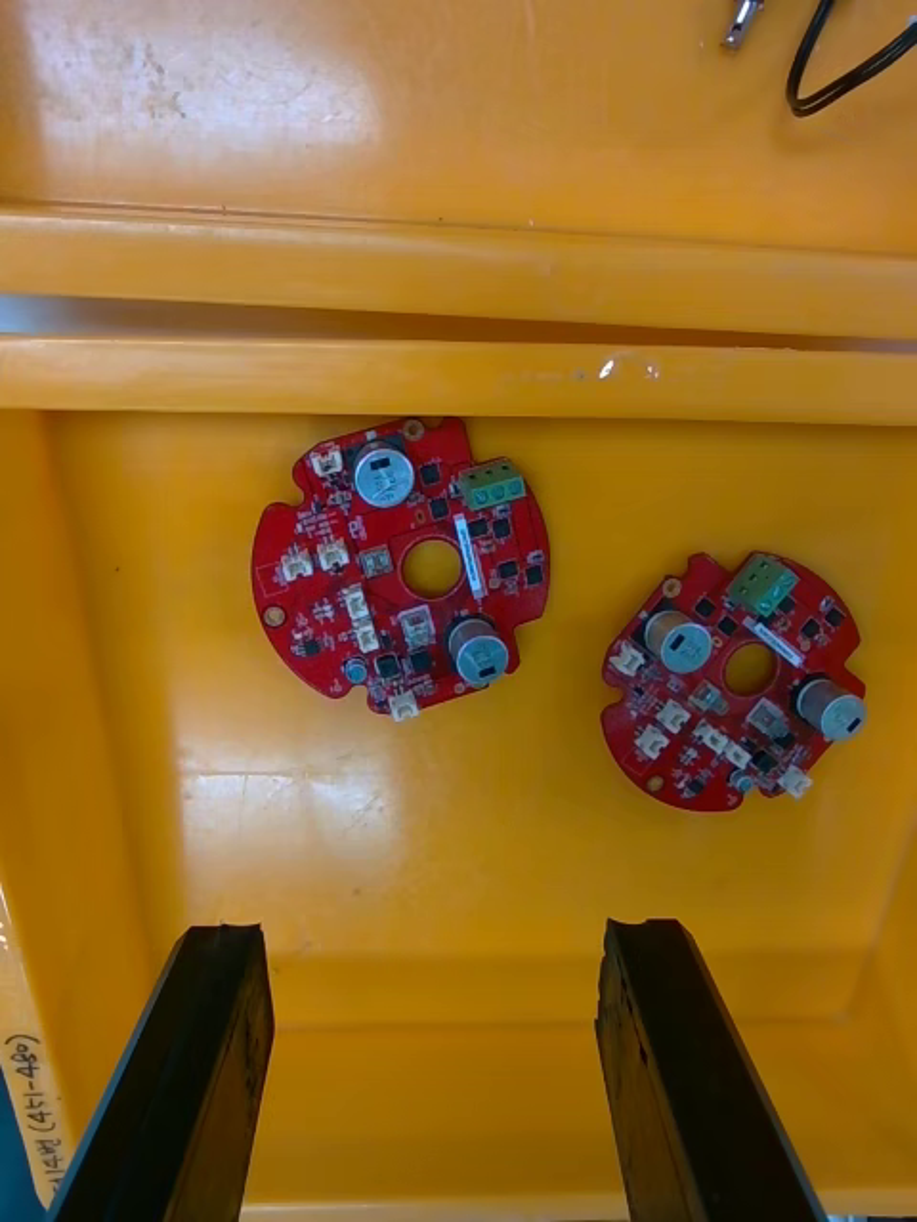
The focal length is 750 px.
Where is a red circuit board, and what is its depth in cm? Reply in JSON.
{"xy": [310, 617], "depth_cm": 22.7}
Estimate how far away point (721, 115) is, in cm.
19.3
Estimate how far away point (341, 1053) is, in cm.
30.9
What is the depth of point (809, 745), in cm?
25.4
